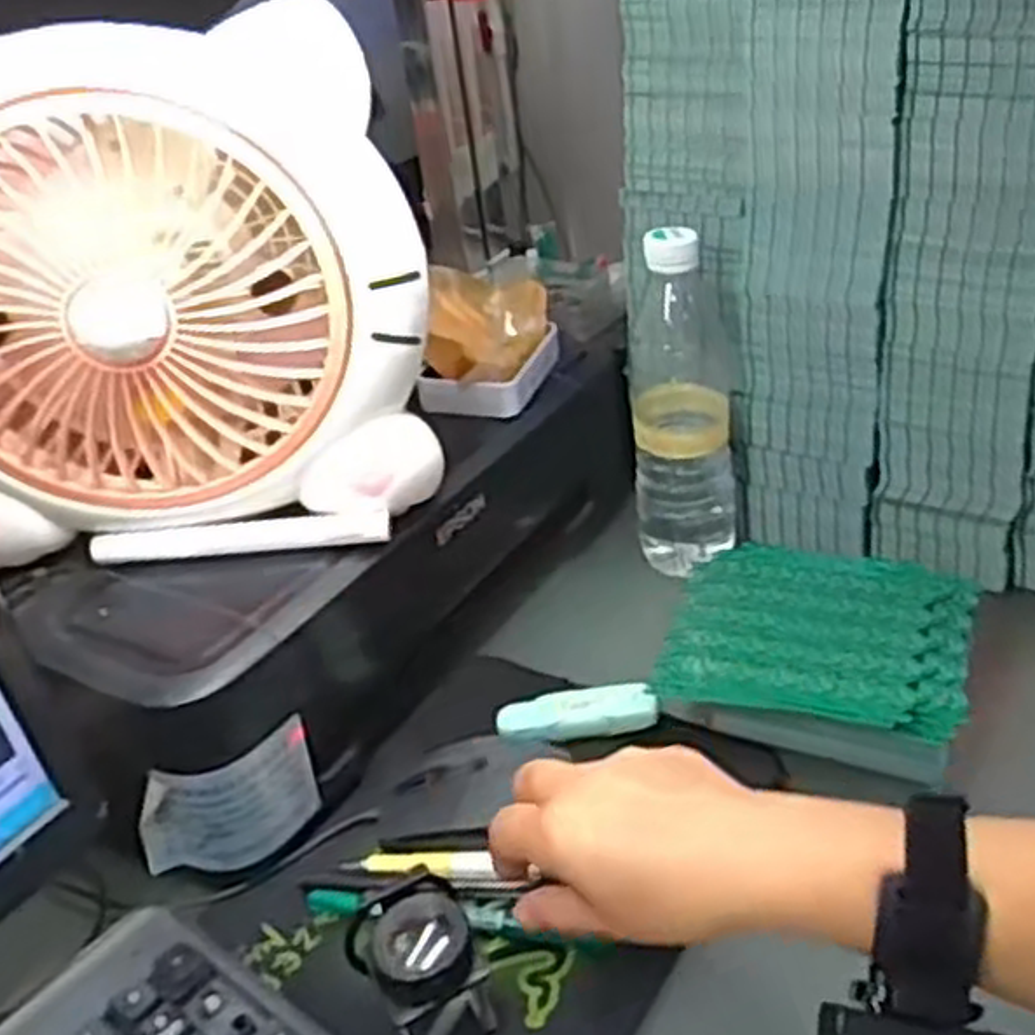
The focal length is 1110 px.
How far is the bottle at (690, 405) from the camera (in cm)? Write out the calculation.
Edges: (662, 226), (686, 580)
Actual span ≈ 23.2 cm
Apparent span = √((686 − 662)² + (580 − 226)²) = 355 px
Depth = focal length × actual span / apparent span = 1110 × 23.2 / 355 = 72.5 cm
